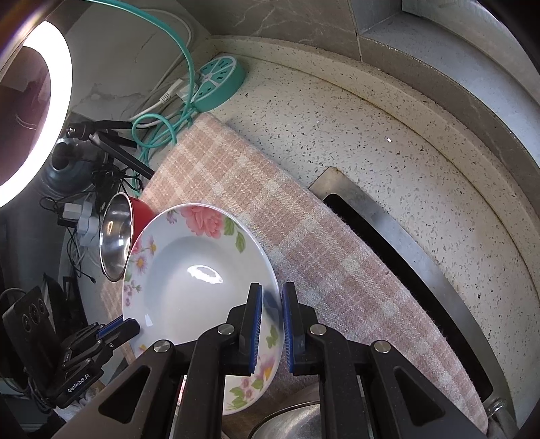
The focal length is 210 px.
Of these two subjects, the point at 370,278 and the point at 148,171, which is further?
the point at 148,171

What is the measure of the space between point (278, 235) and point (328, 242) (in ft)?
0.146

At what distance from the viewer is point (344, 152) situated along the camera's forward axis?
203 millimetres

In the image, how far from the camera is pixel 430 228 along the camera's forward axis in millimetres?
154

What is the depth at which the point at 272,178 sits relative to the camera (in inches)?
7.56

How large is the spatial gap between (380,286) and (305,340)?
0.320ft

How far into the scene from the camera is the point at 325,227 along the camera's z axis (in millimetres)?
165

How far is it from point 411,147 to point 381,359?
0.205 metres

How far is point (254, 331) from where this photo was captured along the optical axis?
7.6 centimetres

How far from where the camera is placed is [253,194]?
0.200 meters

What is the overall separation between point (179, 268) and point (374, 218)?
7.44 inches

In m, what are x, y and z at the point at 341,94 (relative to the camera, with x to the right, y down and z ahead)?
(0.088, -0.157, 0.216)

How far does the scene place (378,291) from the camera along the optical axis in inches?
5.44

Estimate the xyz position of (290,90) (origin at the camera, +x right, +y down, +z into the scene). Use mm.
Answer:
(28, -177, 247)

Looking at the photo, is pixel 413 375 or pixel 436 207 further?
pixel 436 207

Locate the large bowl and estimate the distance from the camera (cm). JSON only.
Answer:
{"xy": [116, 236], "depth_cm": 24.3}

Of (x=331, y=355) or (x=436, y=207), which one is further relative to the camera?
(x=436, y=207)

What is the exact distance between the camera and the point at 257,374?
0.111 metres
